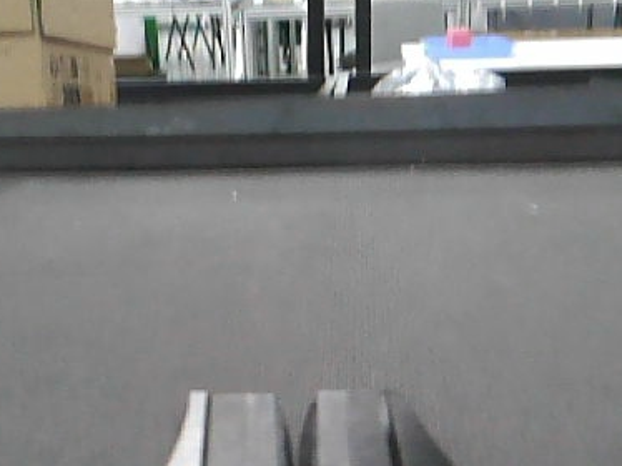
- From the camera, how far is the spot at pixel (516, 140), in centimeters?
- The spot at pixel (516, 140) sits about 92.5 centimeters away.
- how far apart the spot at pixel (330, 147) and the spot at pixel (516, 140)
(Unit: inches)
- roughly 8.2 inches
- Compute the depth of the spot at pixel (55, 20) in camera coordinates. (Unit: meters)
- Depth: 0.998 meters.
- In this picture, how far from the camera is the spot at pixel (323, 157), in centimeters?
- Looks like 95.2 centimeters.
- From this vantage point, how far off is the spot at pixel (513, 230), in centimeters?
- I'd estimate 71.5 centimeters.
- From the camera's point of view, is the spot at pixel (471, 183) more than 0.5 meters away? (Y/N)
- Y
